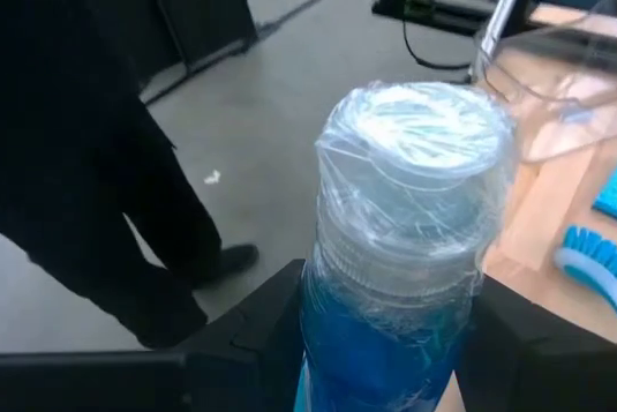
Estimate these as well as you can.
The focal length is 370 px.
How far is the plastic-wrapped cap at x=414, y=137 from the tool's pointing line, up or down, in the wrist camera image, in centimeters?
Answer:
4.3 centimetres up
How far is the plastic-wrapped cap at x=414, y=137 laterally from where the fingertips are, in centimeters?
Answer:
0.5 centimetres right
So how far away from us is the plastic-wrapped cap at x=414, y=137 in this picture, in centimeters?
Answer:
About 7.4 centimetres
